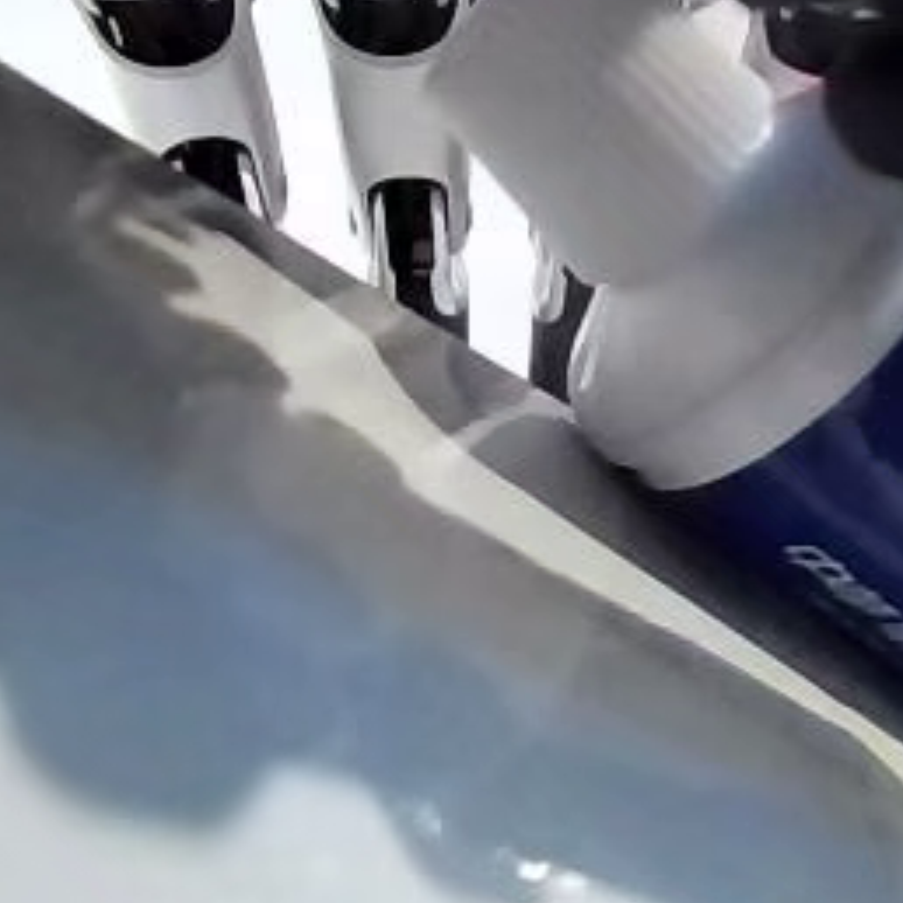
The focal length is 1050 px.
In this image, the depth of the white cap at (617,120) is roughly 4 inches.
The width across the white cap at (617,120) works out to 1 inch.
